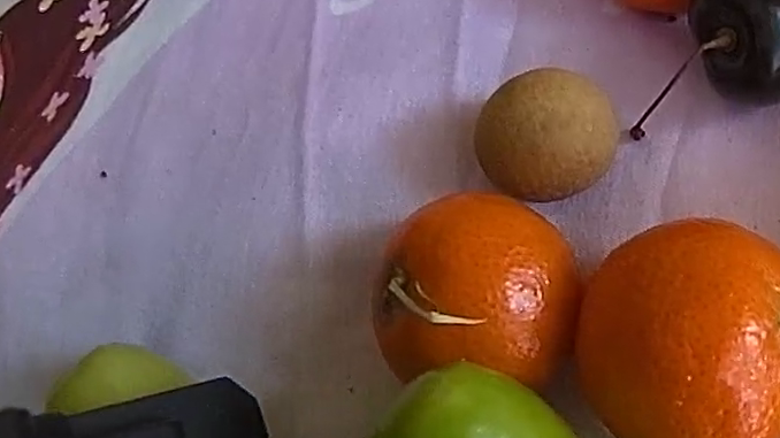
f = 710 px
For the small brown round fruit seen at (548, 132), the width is 3 cm.
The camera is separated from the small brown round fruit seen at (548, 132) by 12 cm.
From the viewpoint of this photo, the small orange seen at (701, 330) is 10 cm away.
